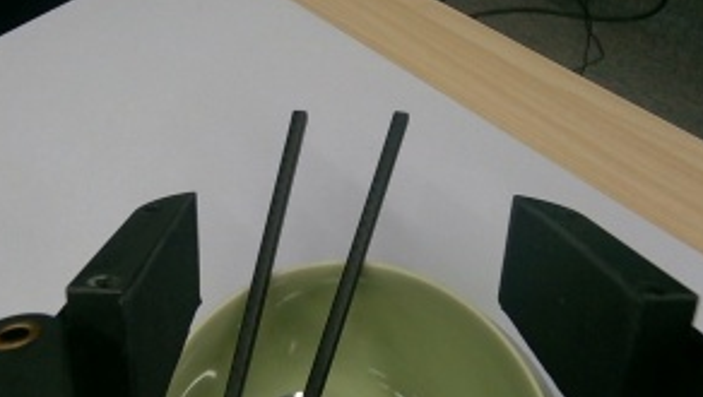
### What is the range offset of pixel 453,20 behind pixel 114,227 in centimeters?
13.5

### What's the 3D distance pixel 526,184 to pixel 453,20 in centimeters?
17.1

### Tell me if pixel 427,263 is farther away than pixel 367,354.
Yes.

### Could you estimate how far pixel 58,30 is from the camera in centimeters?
36.4

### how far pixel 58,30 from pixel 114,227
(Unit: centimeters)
18.9

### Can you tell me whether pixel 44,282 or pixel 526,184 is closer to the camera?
pixel 44,282

